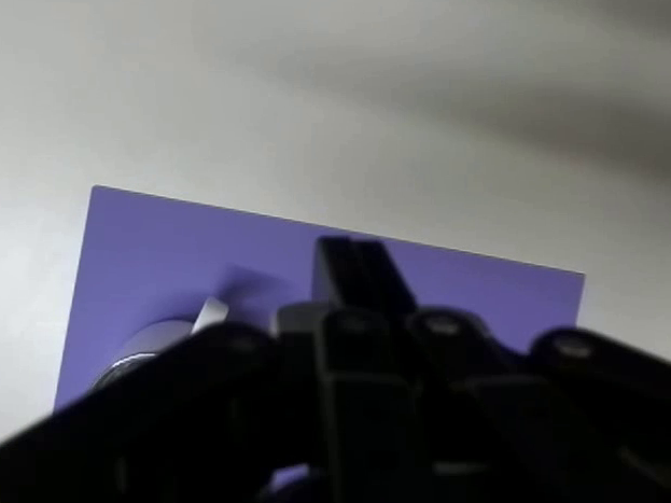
camera distance: the surface at <123, 493> less than the surface at <190, 178>? True or false? True.
camera distance: the surface at <562, 476> less than the surface at <97, 358>? True or false? True.
camera distance: the surface at <193, 341> less than the surface at <539, 298>? True or false? True.
If I'm looking through this camera, how far away is the surface at <361, 228>? No need to be exact. Don't use digits. Five hundred twenty-two millimetres.
So how far is the surface at <123, 493> from the surface at <97, 358>? No need to be exact. Don't use digits. Four hundred forty-three millimetres.
how far between the surface at <193, 341> and the surface at <361, 228>
No need to be exact. Don't use digits. Four hundred five millimetres.
